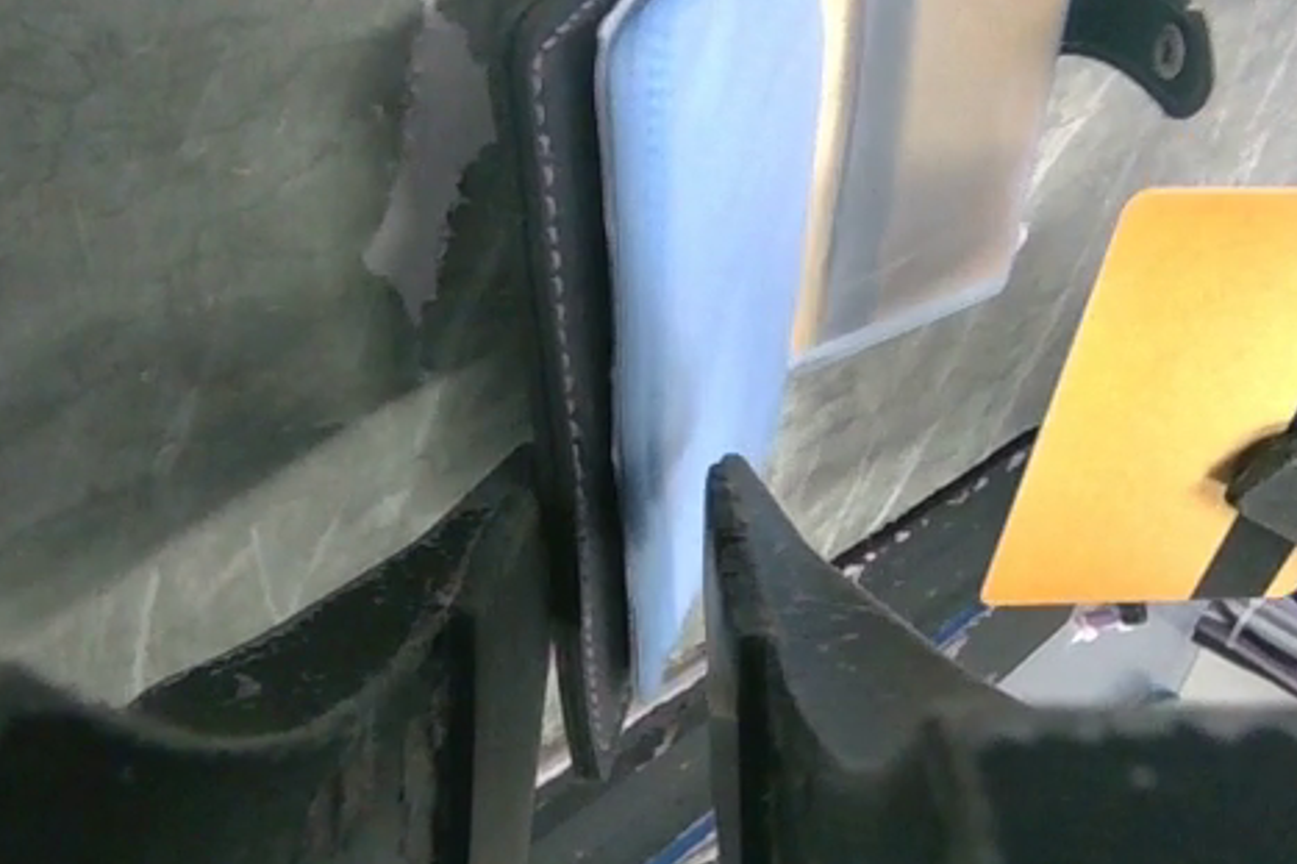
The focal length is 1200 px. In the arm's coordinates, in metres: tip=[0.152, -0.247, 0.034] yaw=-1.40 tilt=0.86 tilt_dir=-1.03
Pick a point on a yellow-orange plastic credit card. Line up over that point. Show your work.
Yellow-orange plastic credit card: at (1284, 309)
Where the gripper would land: (630, 470)
Gap right in the picture ≈ 0.070 m
Gap up in the picture ≈ 0.013 m
Picture right, in the arm's axes = (cos(yaw), sin(yaw)) = (cos(-1.40), sin(-1.40)) = (0.170, -0.985)
Picture up, in the arm's axes = (-sin(yaw), cos(yaw)) = (0.985, 0.170)
Move = gap right * picture right + gap up * picture up = 0.070 * (0.170, -0.985) + 0.013 * (0.985, 0.170) = (0.025, -0.067) m
Goal = tip + move = (0.152, -0.247) + (0.025, -0.067) = (0.177, -0.314) m
Distance to move = sqrt(0.025^2 + (-0.067)^2) = 0.072 m
Lined up before the move (within 0.02 m)? 0.072 >= 0.02, so no
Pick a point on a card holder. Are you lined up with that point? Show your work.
Card holder: at (1137, 31)
Where the gripper would land: (630, 470)
Gap right in the picture ≈ 0.140 m
Gap up in the picture ≈ 0.017 m
Picture right, in the arm's axes = (cos(yaw), sin(yaw)) = (cos(-1.40), sin(-1.40)) = (0.170, -0.985)
Picture up, in the arm's axes = (-sin(yaw), cos(yaw)) = (0.985, 0.170)
Move = gap right * picture right + gap up * picture up = 0.140 * (0.170, -0.985) + 0.017 * (0.985, 0.170) = (0.041, -0.135) m
Goal = tip + move = (0.152, -0.247) + (0.041, -0.135) = (0.193, -0.382) m
Distance to move = sqrt(0.041^2 + (-0.135)^2) = 0.141 m
Lined up (within 0.02 m)? 0.141 >= 0.02, so no
